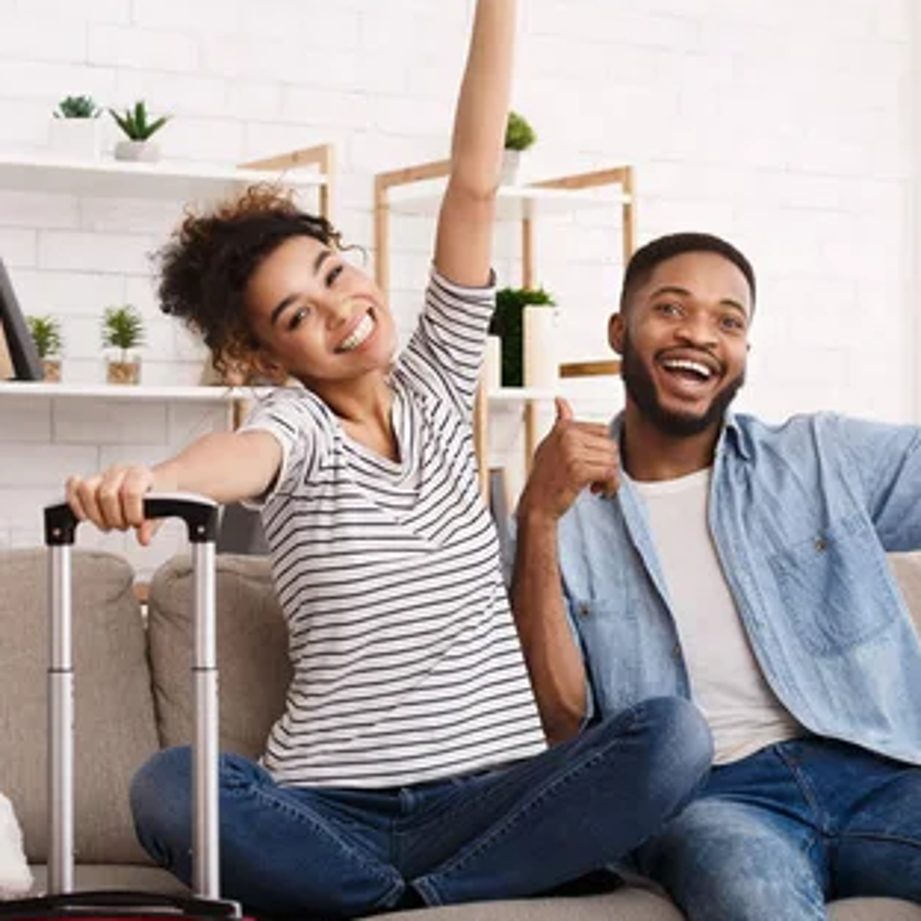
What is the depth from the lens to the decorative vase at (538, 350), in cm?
500.0
